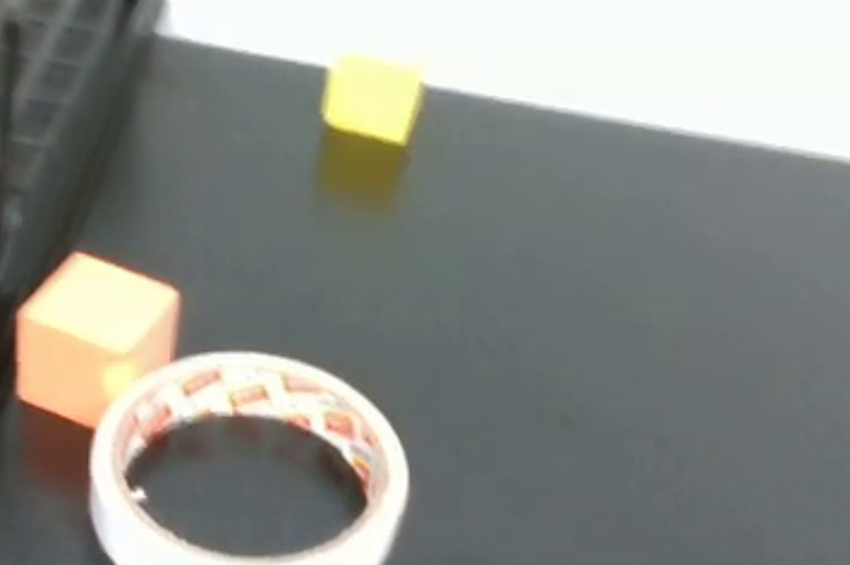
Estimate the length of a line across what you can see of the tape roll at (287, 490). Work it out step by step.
Actual size: about 9.4 cm
Opposite edges: (93, 481), (408, 496)
Apparent size = sqrt((408 - 93)^2 + (496 - 481)^2) = 315 px
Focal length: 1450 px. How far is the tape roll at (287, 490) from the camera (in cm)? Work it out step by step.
Depth = focal length * actual size / apparent size = 1450 * 9.4 / 315 = 43.3 cm
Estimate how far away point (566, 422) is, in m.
0.51
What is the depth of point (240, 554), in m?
0.43
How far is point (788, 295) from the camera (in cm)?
58.9
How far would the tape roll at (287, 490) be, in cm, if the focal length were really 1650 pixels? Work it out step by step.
Depth = focal length * actual size / apparent size = 1650 * 9.4 / 315 = 49.2 cm
